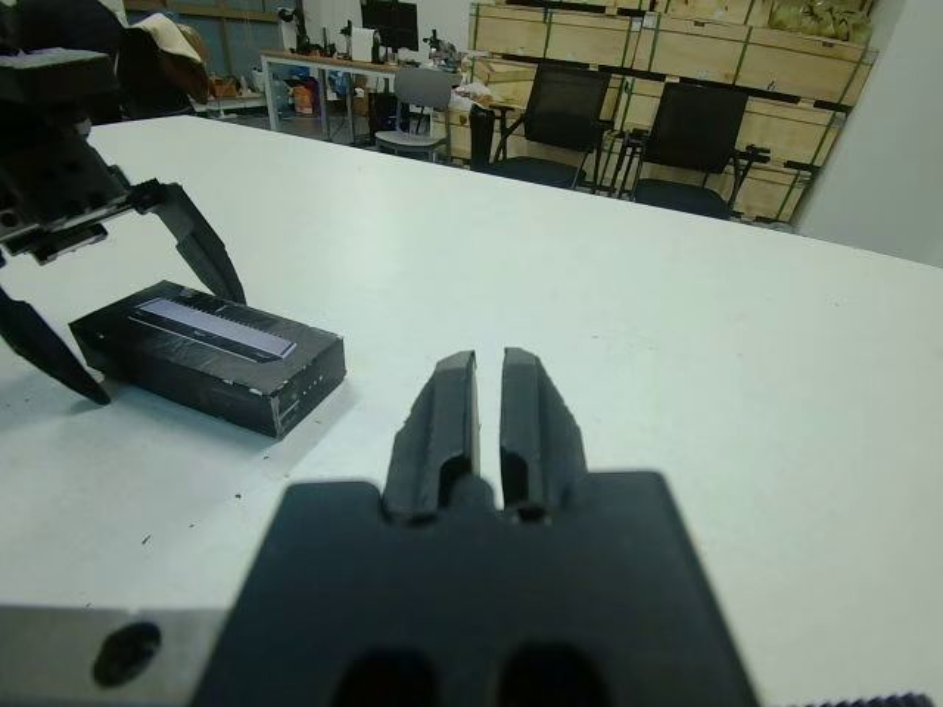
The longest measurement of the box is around 12.7 cm.
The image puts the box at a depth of 20.7 cm.
